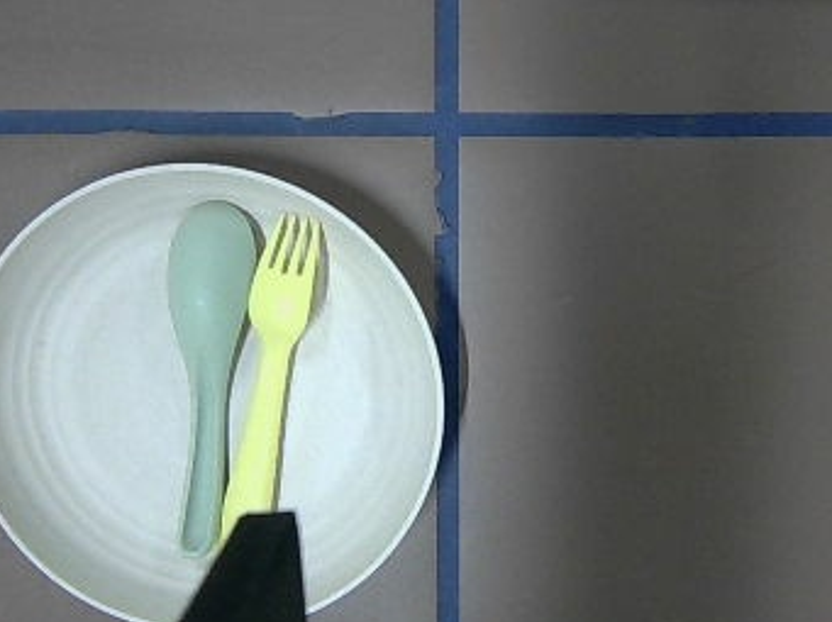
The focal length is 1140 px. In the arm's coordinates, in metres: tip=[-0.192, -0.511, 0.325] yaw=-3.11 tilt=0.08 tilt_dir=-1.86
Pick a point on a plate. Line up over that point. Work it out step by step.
Plate: at (74, 389)
Where the gripper would land: (585, 255)
Gap right in the picture ≈ -0.219 m
Gap up in the picture ≈ -0.054 m
Picture right, in the arm's axes = (cos(yaw), sin(yaw)) = (cos(-3.11), sin(-3.11)) = (-1.000, -0.032)
Picture up, in the arm's axes = (-sin(yaw), cos(yaw)) = (0.032, -1.000)
Move = gap right × picture right + gap up × picture up = -0.219 × (-1.000, -0.032) + (-0.054) × (0.032, -1.000) = (0.217, 0.061) m
New position = tip + move = (-0.192, -0.511) + (0.217, 0.061) = (0.025, -0.450) m
Distance to move = √(0.217² + 0.061²) = 0.225 m
Lined up already (within 0.02 m)? 0.225 ≥ 0.02, so no
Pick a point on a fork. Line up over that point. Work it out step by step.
Fork: at (269, 389)
Where the gripper would land: (585, 255)
Gap right in the picture ≈ -0.132 m
Gap up in the picture ≈ -0.052 m
Picture right, in the arm's axes = (cos(yaw), sin(yaw)) = (cos(-3.11), sin(-3.11)) = (-1.000, -0.032)
Picture up, in the arm's axes = (-sin(yaw), cos(yaw)) = (0.032, -1.000)
Move = gap right × picture right + gap up × picture up = -0.132 × (-1.000, -0.032) + (-0.052) × (0.032, -1.000) = (0.130, 0.056) m
New position = tip + move = (-0.192, -0.511) + (0.130, 0.056) = (-0.062, -0.455) m
Distance to move = √(0.130² + 0.056²) = 0.142 m
Lined up already (within 0.02 m)? 0.142 ≥ 0.02, so no
